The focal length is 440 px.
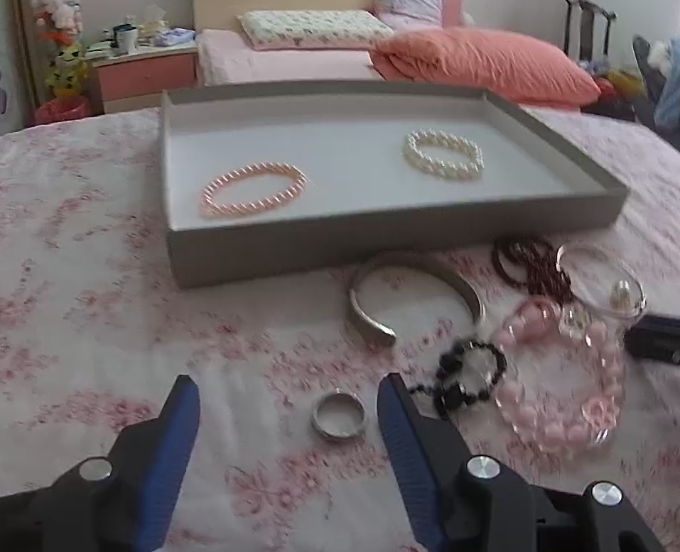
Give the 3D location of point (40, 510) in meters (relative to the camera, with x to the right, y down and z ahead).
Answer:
(-0.055, 0.045, 0.059)

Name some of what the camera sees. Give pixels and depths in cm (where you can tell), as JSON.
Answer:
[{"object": "pink pearl bracelet", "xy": [253, 191]}, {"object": "grey tray", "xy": [363, 249], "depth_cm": 22.1}, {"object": "white pearl bracelet", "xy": [443, 155]}, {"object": "silver cuff", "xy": [413, 299], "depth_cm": 21.5}, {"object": "nightstand", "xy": [146, 75], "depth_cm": 160.8}, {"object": "pink bead bracelet", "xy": [562, 384]}]

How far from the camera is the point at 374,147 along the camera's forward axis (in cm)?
33.2

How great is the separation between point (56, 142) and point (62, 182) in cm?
8.6

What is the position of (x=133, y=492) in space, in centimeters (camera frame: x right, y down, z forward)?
(-3.7, 4.0, 6.6)

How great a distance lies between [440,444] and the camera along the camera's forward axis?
0.09 m

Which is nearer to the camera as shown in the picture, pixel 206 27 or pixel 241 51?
pixel 241 51

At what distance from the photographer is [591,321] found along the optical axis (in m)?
0.21

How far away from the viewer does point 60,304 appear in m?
0.18

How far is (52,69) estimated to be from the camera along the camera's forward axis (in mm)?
1523

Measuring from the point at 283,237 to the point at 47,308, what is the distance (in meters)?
0.12

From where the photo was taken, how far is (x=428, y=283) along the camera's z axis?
22.4cm

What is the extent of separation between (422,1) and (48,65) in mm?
1891

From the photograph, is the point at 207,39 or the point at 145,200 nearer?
the point at 145,200

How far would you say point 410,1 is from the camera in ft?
6.28

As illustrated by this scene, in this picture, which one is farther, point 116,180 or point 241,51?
point 241,51

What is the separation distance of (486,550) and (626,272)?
10.69 inches

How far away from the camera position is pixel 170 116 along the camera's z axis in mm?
321
